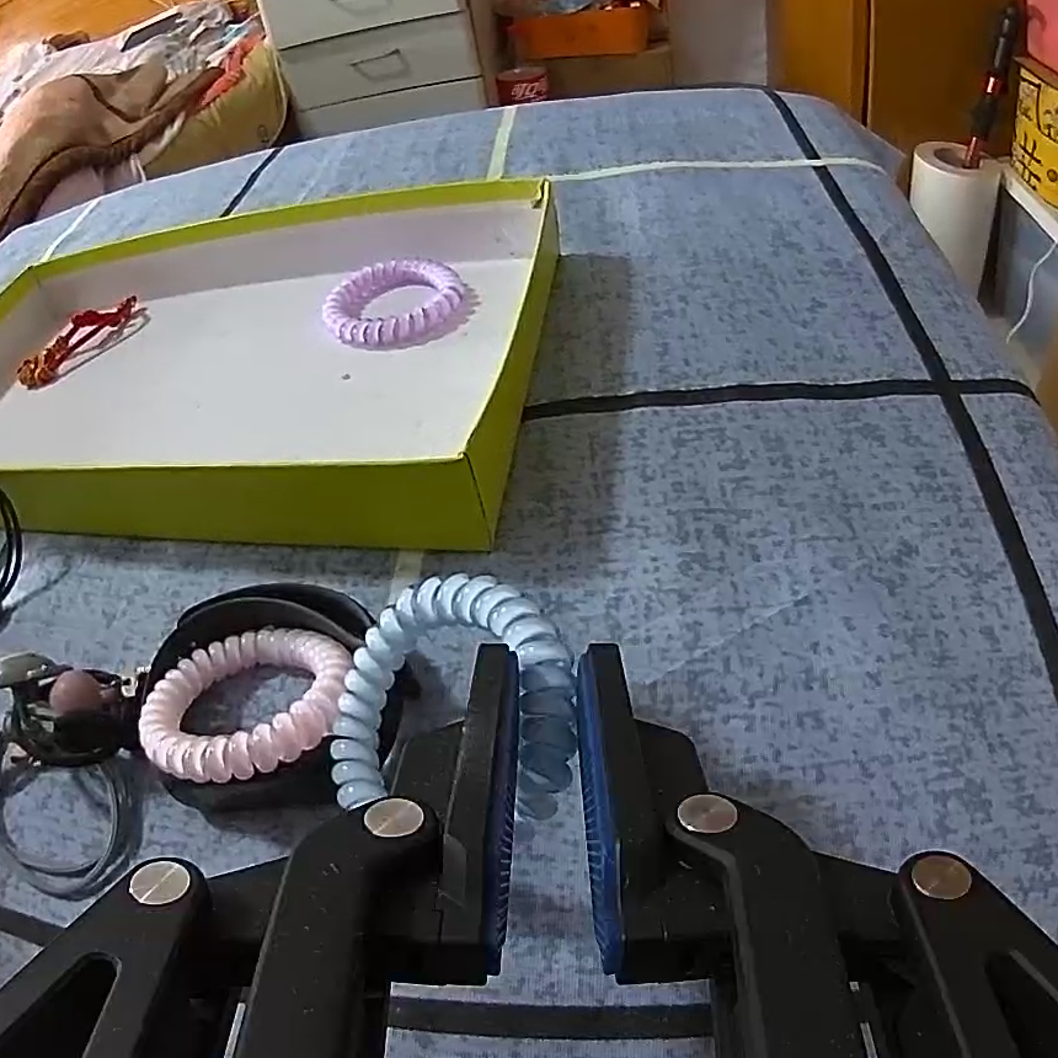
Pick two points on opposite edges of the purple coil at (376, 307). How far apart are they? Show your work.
Physical size ≈ 5.4 cm
Edges: (322, 321), (466, 285)
Apparent size = √((466 − 322)² + (321 − 285)²) = 148 px
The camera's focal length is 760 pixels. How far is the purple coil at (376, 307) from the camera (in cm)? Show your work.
Distance = focal length × physical size ÷ apparent size = 760 × 5.4 ÷ 148 = 27.7 cm
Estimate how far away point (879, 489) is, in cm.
18.3
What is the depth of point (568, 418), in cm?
21.9
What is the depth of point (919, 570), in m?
0.17
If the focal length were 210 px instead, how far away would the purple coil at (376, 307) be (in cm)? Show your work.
Distance = focal length × physical size ÷ apparent size = 210 × 5.4 ÷ 148 = 7.7 cm
